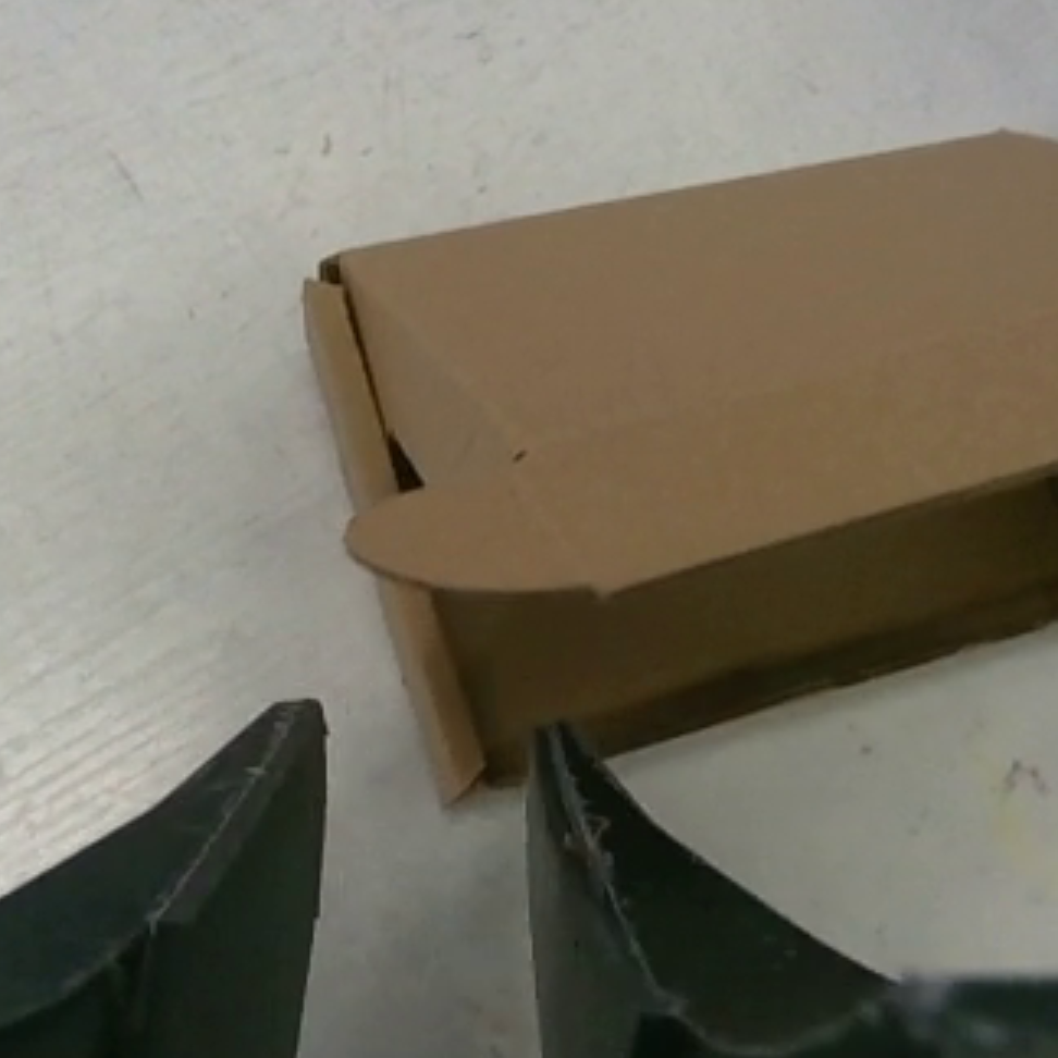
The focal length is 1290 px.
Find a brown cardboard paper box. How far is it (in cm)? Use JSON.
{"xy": [706, 452], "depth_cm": 13.1}
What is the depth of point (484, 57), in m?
0.239
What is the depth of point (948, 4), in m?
0.261
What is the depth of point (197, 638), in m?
0.204
